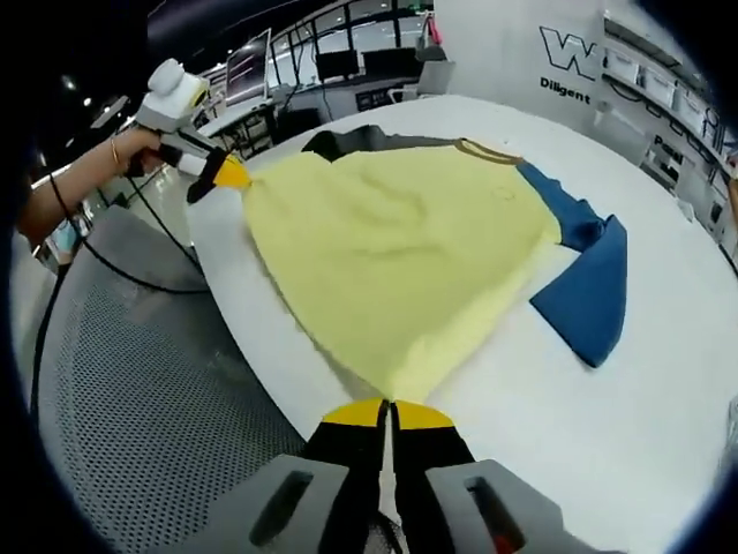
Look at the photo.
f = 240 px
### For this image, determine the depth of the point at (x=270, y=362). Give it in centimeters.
The camera is 17.4 cm from the point at (x=270, y=362).

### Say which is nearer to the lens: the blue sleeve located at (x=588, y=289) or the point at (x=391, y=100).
The blue sleeve located at (x=588, y=289), it seems.

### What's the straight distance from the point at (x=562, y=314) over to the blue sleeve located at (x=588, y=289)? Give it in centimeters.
About 5.3 cm apart.

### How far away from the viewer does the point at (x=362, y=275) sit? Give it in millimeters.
Maybe 211 mm.

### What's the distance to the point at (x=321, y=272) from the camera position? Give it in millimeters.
219 mm.

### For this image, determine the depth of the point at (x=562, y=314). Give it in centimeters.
16.9 cm, roughly.

